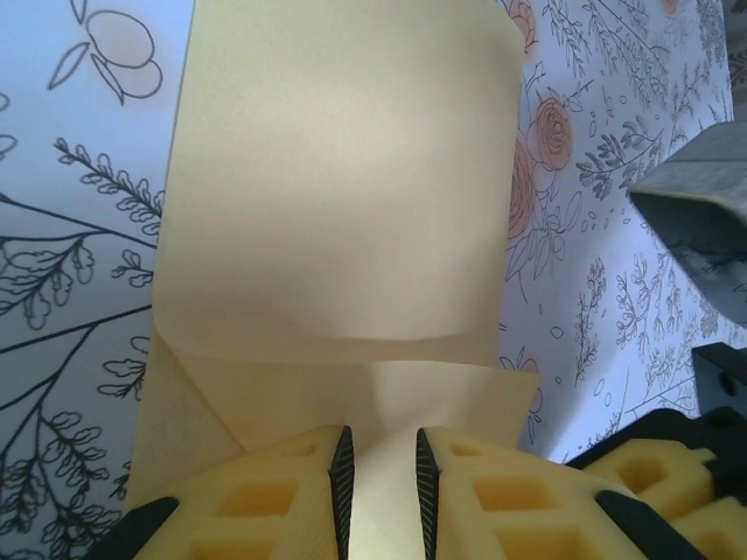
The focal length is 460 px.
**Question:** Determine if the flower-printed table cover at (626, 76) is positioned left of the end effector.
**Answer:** no

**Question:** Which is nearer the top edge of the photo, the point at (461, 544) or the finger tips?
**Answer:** the finger tips

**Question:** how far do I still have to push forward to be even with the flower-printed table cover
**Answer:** 166 mm

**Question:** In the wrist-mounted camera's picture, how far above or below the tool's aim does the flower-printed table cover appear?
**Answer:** up: 66 mm

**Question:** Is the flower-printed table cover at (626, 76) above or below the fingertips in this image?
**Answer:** above

